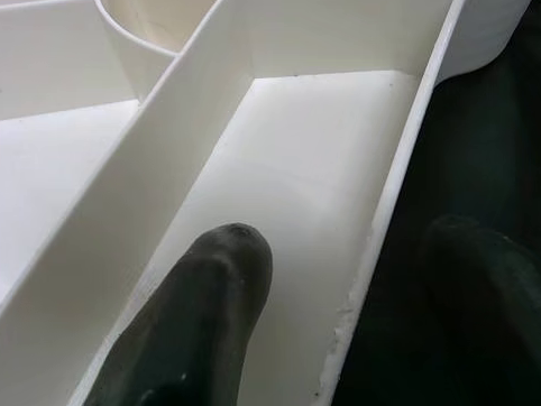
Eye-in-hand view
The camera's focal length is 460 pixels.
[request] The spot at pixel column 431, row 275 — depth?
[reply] 8.9 cm.
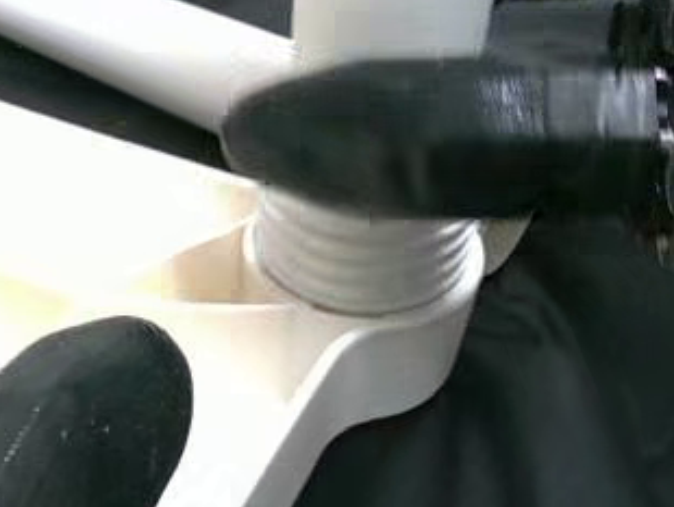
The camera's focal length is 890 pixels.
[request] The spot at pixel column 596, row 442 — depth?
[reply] 20.2 cm.
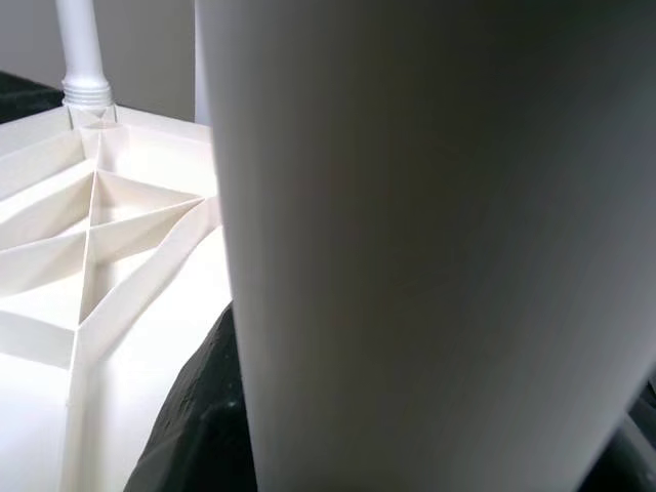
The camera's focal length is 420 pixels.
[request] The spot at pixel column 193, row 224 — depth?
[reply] 31.1 cm.
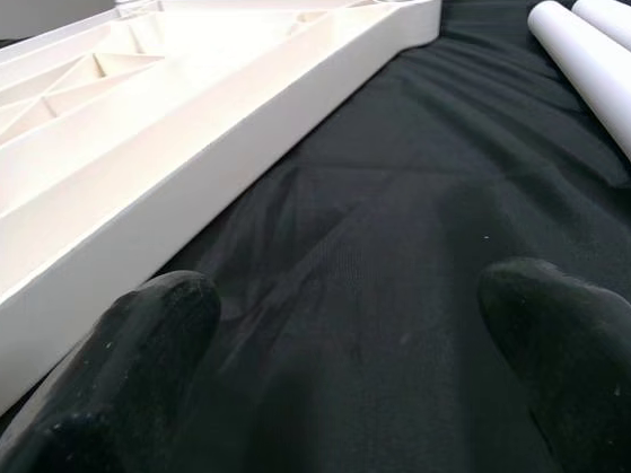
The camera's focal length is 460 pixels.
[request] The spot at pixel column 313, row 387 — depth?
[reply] 14.5 cm.
